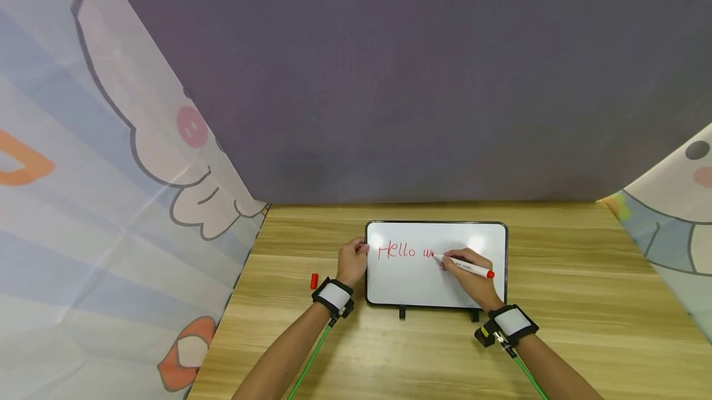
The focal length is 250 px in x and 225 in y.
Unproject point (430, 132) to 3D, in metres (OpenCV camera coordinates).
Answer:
(0.153, -0.159, 0.529)

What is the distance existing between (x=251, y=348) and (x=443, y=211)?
23.27 inches

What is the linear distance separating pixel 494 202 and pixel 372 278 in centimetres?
46.6

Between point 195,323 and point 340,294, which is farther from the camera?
point 195,323

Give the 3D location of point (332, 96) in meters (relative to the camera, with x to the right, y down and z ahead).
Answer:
(-0.049, -0.220, 0.481)

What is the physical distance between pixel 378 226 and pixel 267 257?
33.4 centimetres

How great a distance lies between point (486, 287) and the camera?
1.497ft

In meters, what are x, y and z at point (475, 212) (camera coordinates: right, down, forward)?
(0.327, 0.037, 0.702)

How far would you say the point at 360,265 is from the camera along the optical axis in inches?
19.52

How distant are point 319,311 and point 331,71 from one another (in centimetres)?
46.0

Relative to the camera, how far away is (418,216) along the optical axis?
70.4 centimetres

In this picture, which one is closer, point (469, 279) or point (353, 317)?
point (469, 279)

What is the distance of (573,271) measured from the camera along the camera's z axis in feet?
1.96

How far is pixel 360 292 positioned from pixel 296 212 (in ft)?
1.11

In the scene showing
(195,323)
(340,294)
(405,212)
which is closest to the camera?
(340,294)

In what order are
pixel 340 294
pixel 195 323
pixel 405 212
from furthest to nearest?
pixel 405 212, pixel 195 323, pixel 340 294

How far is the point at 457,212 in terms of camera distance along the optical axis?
70.2cm

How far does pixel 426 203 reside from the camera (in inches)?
30.46

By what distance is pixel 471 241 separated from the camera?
53.5cm

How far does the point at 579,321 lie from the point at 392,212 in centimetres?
49.3

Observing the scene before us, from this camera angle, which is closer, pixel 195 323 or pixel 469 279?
pixel 469 279

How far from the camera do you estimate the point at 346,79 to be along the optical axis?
0.45 m

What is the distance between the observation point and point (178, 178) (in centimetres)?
45.3
